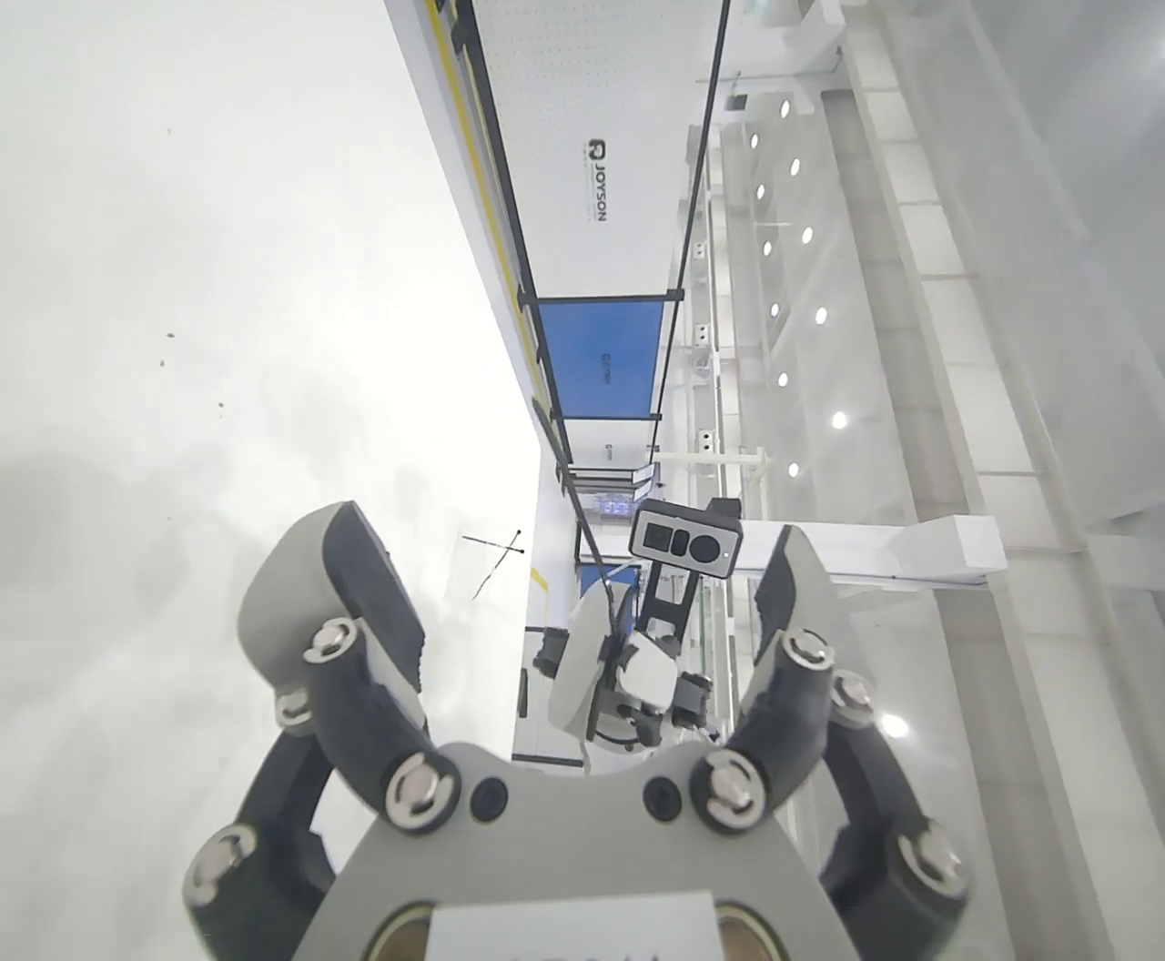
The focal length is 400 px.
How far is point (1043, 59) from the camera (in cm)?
240.1
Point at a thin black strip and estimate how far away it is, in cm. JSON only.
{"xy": [467, 21], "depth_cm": 114.9}
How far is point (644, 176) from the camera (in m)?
1.406
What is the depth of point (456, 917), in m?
0.047
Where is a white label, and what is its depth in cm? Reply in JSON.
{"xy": [657, 925], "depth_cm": 4.6}
